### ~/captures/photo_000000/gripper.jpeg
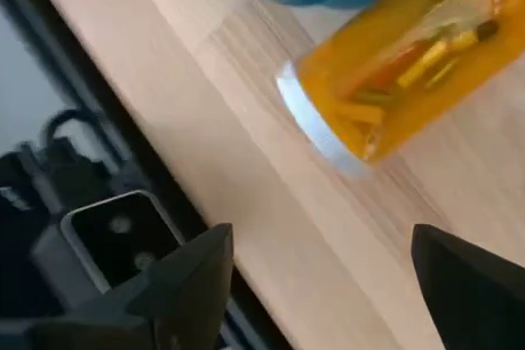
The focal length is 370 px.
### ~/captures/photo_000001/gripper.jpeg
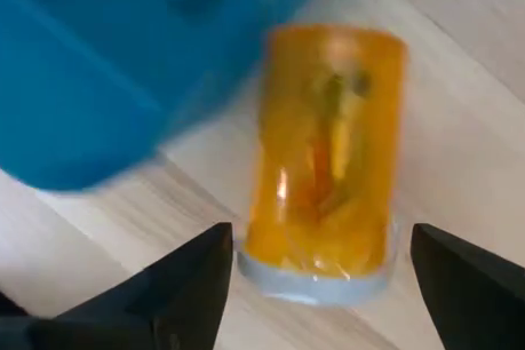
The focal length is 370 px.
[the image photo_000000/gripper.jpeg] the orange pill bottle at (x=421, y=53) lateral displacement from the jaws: Right: 25 mm
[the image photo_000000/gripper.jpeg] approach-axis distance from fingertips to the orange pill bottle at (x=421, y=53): 14 mm
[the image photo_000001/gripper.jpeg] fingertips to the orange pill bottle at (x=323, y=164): 28 mm
